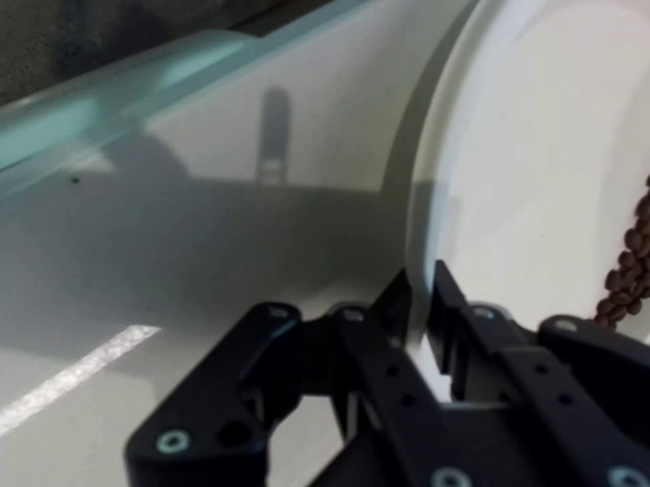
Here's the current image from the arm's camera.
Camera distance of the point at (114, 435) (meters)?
0.143 m
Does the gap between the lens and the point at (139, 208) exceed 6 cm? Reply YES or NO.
YES
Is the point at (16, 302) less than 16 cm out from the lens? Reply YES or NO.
YES
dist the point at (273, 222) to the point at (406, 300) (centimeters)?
4.6 cm
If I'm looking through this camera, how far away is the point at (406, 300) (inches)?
5.7 in
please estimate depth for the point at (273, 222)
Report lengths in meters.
0.150 m
